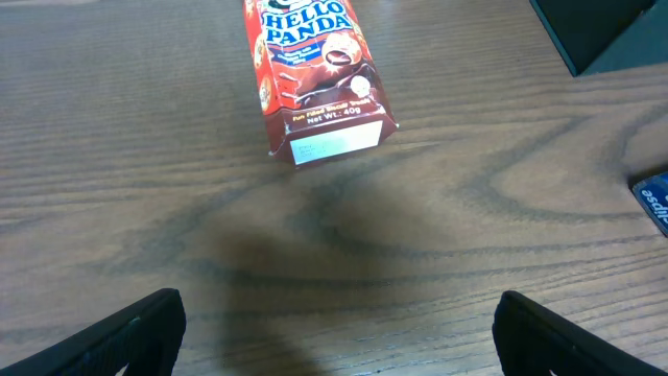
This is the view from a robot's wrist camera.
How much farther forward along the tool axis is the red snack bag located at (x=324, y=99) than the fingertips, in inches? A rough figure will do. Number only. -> 5
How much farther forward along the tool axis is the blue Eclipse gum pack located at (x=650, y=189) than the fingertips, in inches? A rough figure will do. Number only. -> 5
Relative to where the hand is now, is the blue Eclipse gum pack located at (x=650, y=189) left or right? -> right
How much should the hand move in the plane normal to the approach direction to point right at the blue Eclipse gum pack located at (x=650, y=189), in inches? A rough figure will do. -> right by 8 and down by 1
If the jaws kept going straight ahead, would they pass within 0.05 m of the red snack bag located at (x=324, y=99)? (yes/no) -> yes
